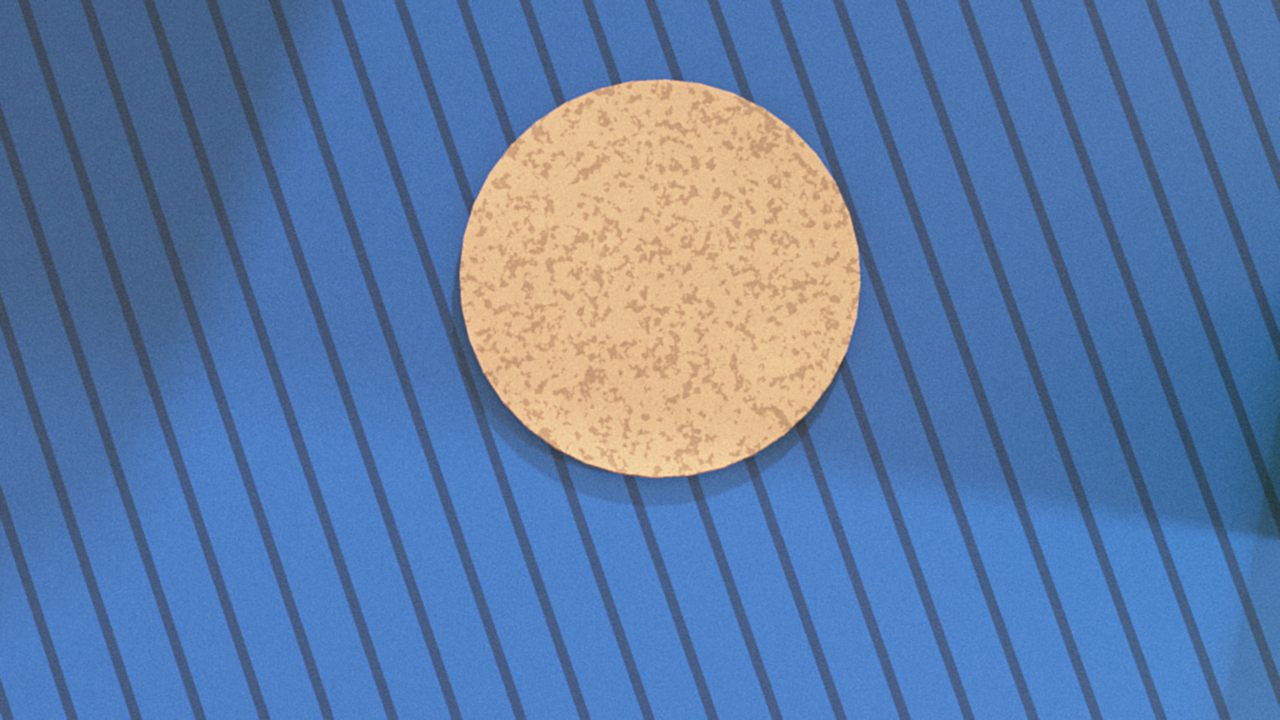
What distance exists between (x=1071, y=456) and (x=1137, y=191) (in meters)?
0.060

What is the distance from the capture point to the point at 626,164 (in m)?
0.797

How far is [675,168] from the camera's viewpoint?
79.7 centimetres

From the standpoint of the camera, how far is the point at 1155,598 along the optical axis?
0.791 m

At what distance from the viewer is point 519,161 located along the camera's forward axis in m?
0.797

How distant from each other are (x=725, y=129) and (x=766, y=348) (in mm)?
49

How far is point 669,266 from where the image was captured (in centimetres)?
79.5

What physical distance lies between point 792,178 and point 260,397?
4.95 inches

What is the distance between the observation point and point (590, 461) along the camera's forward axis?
79.0 cm

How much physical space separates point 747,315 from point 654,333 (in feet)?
0.068

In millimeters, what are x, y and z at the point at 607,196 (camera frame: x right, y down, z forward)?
(-7, -36, 796)

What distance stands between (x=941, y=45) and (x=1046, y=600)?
0.408 ft

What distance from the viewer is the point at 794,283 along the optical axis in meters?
0.794

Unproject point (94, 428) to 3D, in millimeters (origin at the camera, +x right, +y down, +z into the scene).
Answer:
(-119, 15, 794)

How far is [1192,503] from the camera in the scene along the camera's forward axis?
31.24 inches

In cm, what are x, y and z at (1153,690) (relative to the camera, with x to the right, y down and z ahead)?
(11.1, 7.2, 78.9)

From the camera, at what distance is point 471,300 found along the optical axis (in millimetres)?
794

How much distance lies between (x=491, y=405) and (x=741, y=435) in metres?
0.055
